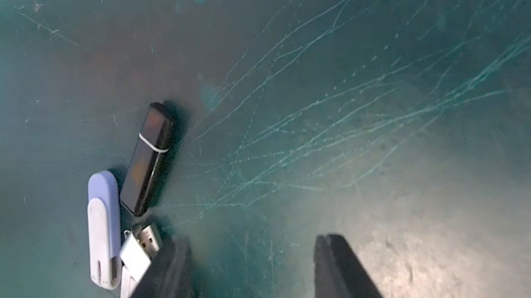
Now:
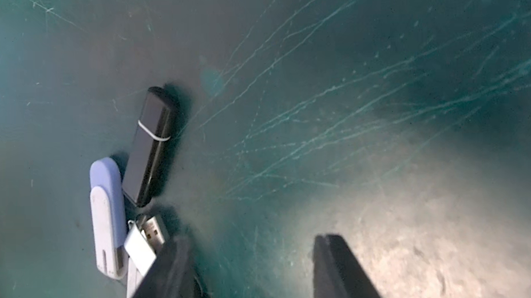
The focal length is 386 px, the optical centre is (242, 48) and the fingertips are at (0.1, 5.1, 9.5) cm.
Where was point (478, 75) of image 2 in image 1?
[435, 90]
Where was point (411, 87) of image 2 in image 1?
[382, 100]
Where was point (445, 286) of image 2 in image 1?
[412, 274]
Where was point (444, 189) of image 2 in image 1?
[410, 188]
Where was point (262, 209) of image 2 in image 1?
[253, 214]
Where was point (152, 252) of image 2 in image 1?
[148, 258]
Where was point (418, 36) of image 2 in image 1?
[387, 57]
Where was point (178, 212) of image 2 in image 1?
[173, 220]
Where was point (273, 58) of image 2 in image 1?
[265, 76]
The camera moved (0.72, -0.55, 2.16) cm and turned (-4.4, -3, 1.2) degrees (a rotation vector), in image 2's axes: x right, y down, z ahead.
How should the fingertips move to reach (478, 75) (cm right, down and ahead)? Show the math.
In image 1: (435, 90)
Lens distortion: small
With the camera's turn undone = (435, 90) rotated by (4.4, 3, -1.2) degrees = (460, 57)
Parallax in x = 460 - 478 = -18 px
Pixels from centre = 460 - 242 = 218 px
Depth = (focal length * move right - pixels from centre * move ahead) / parallax = (386 * 0.72 - 218 * 2.16) / (-18) = (277.92 - 470.88) / (-18) = -192.96 / (-18) = 10.7 cm
Right of the camera = (x - centre x) * depth / focal length = (478 - 242) * 10.7 / 386 = 6.5 cm
Down from the camera = (y - centre y) * depth / focal length = (75 - 48) * 10.7 / 386 = 0.7 cm
From the fingertips = (right, down, depth) - fingertips = (6.5, 0.7, 10.7) - (0.1, 5.1, 9.5) = (6.4, -4.4, 1.2) cm
Would the fingertips close on that exact spot? no
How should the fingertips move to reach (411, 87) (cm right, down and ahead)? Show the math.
In image 1: (382, 100)
Lens distortion: small, but non-square pixels can throw off triangulation
Estimated depth ≈ 12.4 cm
Right of the camera = (x - centre x) * depth / focal length = (411 - 242) * 12.4 / 386 = 5.4 cm
Down from the camera = (y - centre y) * depth / focal length = (87 - 48) * 12.4 / 386 = 1.3 cm
From the fingertips = (right, down, depth) - fingertips = (5.4, 1.3, 12.4) - (0.1, 5.1, 9.5) = (5.3, -3.8, 2.9) cm
Would the fingertips close on that exact spot? no
